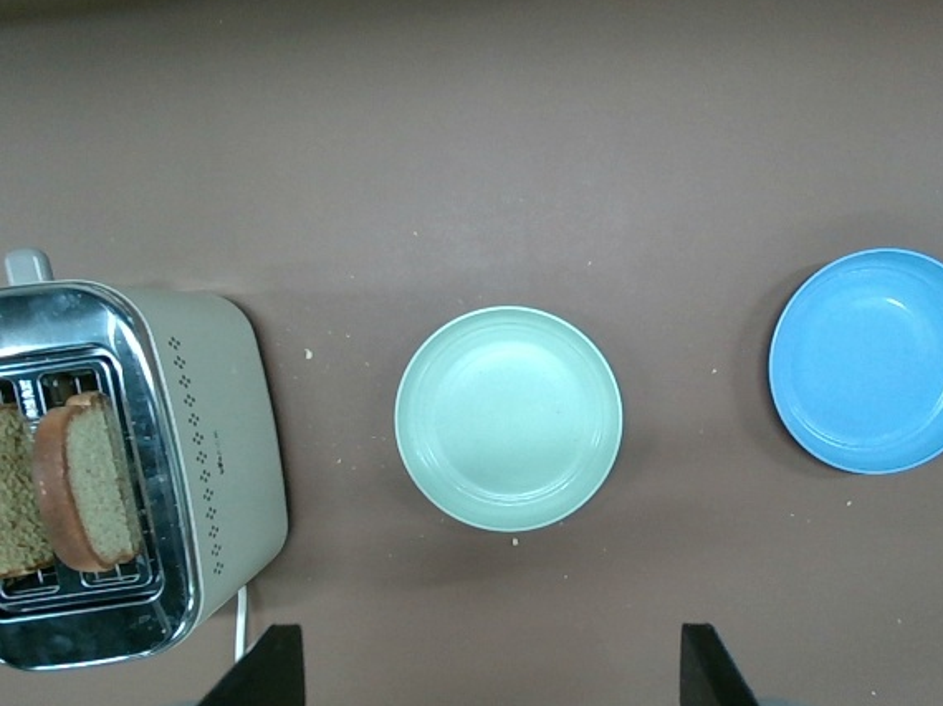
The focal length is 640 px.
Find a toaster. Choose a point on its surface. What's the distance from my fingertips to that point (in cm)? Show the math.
Where the fingertips would meet: pixel (494, 638), depth ≈ 16.4 cm
Toaster: pixel (174, 359), depth ≈ 42.6 cm
Ahead = object depth - fingertip depth = 42.6 - 16.4 = 26.2 cm
Right of the fingertips ≈ -23.0 cm
Down from the fingertips ≈ -8.6 cm
Total distance = √(ahead² + right² + down²) = √(26.2² + (-23.0)² + (-8.6)²) = 35.9 cm
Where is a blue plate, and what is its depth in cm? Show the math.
Position in the image: (880, 359)
Edges: (880, 248), (880, 472)
Size in pixels = 472 - 248 = 224 px
Physical size ≈ 19.8 cm
Distance from the camera = focal length · physical size / size in pixels = 640 · 19.8 / 224 = 56.6 cm
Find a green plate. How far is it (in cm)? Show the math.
Position in the image: (508, 397)
Edges: (396, 419), (621, 419)
Size in pixels = 621 - 396 = 225 px
Physical size ≈ 19.8 cm
Distance from the camera = focal length · physical size / size in pixels = 640 · 19.8 / 225 = 56.3 cm
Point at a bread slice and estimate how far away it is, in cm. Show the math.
Position in the image: (83, 478)
Edges: (66, 403), (101, 572)
Size in pixels = √((101 - 66)² + (572 - 403)²) = 173 px
Physical size ≈ 10.3 cm
Distance from the camera = focal length · physical size / size in pixels = 640 · 10.3 / 173 = 38.1 cm
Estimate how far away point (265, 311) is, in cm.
57.4
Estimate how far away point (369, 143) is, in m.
0.56
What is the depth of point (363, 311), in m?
0.57
